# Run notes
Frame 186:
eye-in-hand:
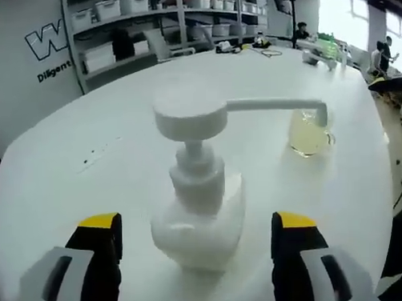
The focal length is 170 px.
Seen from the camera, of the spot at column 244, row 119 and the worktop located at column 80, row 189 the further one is the spot at column 244, row 119.
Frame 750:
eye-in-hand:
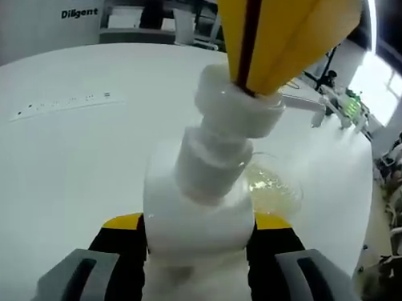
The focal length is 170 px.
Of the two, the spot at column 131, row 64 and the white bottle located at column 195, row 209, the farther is the spot at column 131, row 64.
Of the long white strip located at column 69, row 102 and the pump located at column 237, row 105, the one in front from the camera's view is the pump.
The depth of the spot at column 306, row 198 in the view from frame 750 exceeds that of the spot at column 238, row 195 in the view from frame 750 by 19 centimeters.
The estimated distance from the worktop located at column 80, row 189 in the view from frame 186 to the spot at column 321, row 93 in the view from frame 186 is 79 centimeters.
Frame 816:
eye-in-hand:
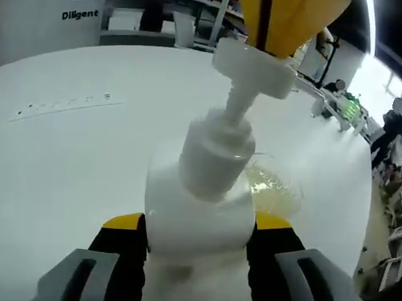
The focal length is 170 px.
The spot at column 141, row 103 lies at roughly 35 centimeters from the camera.
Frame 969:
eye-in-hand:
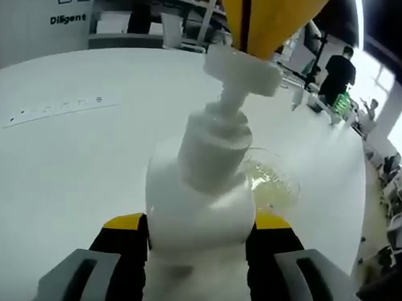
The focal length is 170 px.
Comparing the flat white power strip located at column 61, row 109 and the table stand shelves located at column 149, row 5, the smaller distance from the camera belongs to the flat white power strip.
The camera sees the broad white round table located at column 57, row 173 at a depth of 17 centimeters.
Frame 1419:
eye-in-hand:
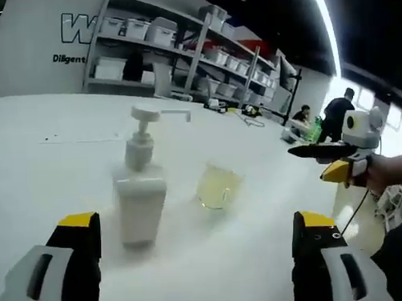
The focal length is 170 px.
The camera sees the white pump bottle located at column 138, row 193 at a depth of 17 centimeters.
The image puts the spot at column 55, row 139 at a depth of 35 centimeters.
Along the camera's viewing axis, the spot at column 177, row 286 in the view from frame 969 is 13 centimeters out.
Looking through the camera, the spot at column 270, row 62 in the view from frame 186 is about 81 centimeters away.
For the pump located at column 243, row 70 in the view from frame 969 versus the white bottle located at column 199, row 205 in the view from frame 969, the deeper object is the white bottle.
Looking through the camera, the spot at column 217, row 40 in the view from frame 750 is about 220 centimeters away.
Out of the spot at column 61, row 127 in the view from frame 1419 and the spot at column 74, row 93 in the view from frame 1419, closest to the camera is the spot at column 61, row 127 in the view from frame 1419.
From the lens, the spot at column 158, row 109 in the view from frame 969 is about 35 centimeters away.
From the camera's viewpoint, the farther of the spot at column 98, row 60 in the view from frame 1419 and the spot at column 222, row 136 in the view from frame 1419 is the spot at column 98, row 60 in the view from frame 1419.
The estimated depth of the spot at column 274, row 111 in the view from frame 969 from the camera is 56 centimeters.
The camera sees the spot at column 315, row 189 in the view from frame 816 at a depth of 30 centimeters.
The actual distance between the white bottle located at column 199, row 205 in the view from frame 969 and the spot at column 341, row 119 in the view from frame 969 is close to 112 centimeters.
